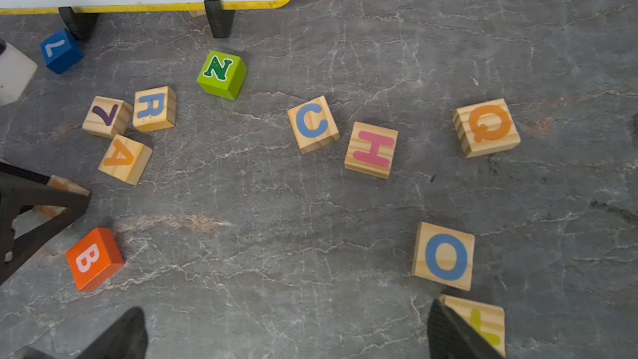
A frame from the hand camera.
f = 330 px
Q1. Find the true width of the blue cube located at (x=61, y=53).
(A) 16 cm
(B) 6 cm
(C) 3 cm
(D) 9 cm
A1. C

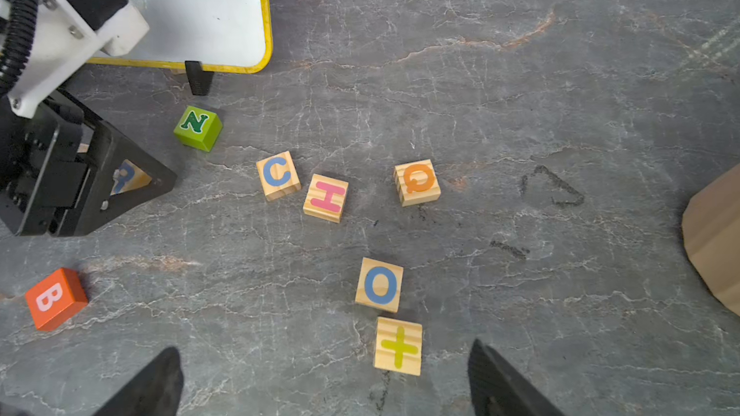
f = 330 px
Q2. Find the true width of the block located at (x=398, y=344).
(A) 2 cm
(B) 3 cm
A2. B

